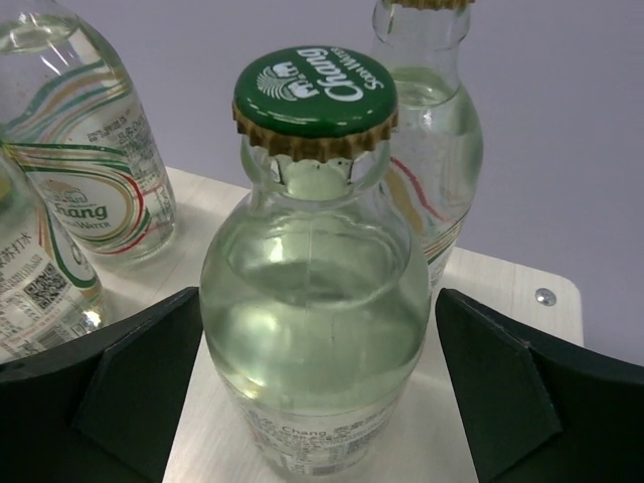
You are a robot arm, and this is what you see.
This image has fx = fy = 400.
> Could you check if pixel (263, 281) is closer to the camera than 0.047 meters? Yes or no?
No
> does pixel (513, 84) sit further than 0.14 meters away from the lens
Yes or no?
Yes
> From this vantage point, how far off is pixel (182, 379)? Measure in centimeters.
That's 12.7 centimeters.
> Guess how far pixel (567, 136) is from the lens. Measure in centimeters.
It's 35.7 centimeters away.
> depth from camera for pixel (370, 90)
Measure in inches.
It's 2.9 inches away.
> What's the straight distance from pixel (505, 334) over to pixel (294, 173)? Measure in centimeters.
Roughly 6.3 centimeters in a straight line.
